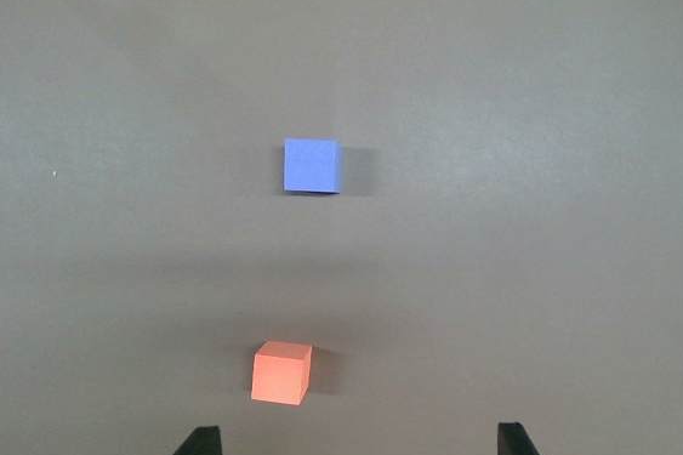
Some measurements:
Should the hand be moved left or right to match up with the orange block located at [282, 371]? Format: JSON
Answer: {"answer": "left"}
I need to center on the purple block located at [312, 164]. Shift left or right? Format: JSON
Answer: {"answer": "left"}
Estimate the distance between the camera and the orange block located at [282, 371]. (in inches) Format: JSON
Answer: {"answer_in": 23.0}
